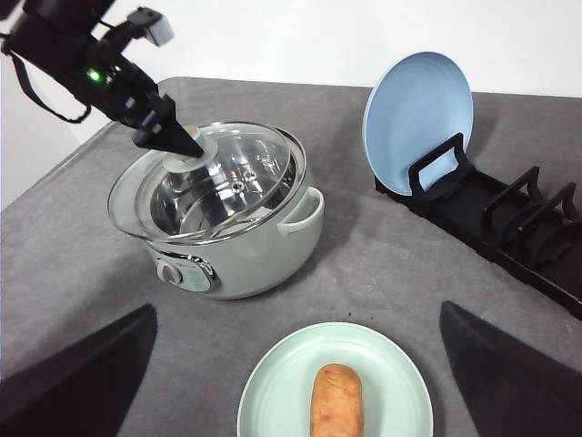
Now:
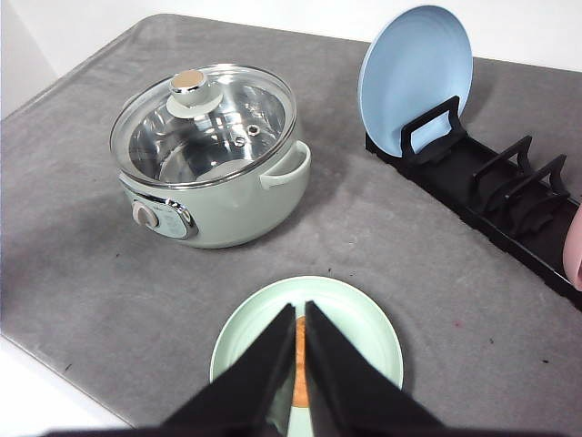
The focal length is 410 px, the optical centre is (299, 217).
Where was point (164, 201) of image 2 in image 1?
[186, 257]
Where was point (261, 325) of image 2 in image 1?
[285, 376]
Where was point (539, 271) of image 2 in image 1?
[563, 302]
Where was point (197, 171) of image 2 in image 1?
[215, 224]
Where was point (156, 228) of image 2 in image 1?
[180, 283]
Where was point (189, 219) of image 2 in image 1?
[211, 273]
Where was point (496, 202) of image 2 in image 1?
[511, 234]
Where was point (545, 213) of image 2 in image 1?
[562, 241]
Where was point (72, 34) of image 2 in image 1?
hidden
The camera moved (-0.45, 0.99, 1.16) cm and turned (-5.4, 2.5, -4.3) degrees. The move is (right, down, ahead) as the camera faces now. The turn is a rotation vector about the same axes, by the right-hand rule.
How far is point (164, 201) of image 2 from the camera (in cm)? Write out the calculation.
Match in image 1: (186, 257)
Lens distortion: small
With the camera's turn undone = (186, 257) rotated by (5.4, -2.5, 4.3) degrees = (166, 209)
Shift in y = 209 - 201 = 8 px, too small to triangulate
Estimated depth ≈ 47.7 cm
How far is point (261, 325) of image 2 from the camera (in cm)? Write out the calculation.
Match in image 1: (285, 376)
Lens distortion: small
With the camera's turn undone = (285, 376) rotated by (5.4, -2.5, 4.3) degrees = (258, 331)
Shift in y = 331 - 325 = 6 px, too small to triangulate
Estimated depth ≈ 47.4 cm
